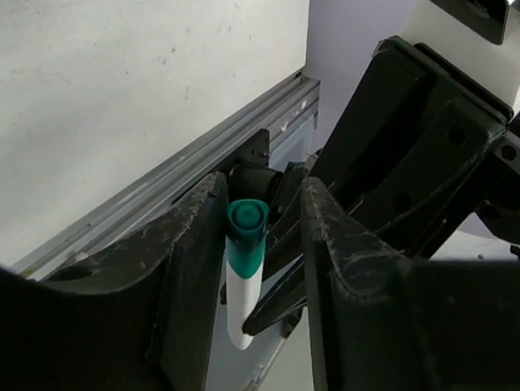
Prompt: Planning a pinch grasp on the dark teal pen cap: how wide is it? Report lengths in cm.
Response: 1.1 centimetres

